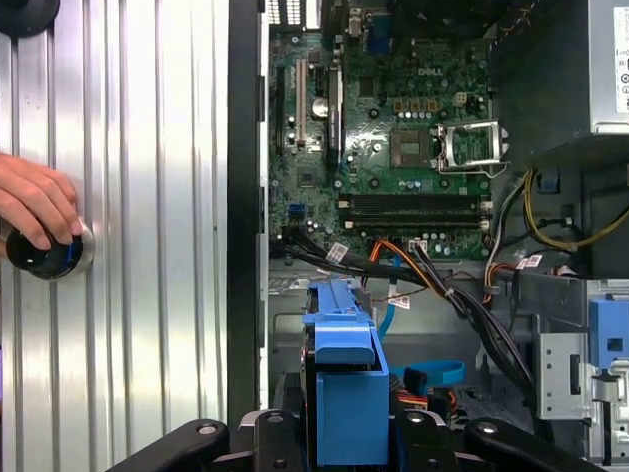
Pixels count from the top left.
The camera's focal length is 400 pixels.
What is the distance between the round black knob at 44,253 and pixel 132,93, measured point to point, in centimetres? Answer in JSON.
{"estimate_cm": 19.4}
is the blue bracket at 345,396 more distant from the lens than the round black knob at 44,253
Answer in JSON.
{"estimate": false}
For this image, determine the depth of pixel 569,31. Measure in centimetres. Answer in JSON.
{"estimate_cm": 30.8}
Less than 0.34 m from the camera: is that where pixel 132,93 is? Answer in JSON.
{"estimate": false}
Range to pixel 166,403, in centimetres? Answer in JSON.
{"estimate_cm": 43.0}
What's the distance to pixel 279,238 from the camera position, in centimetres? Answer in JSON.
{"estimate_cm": 40.3}
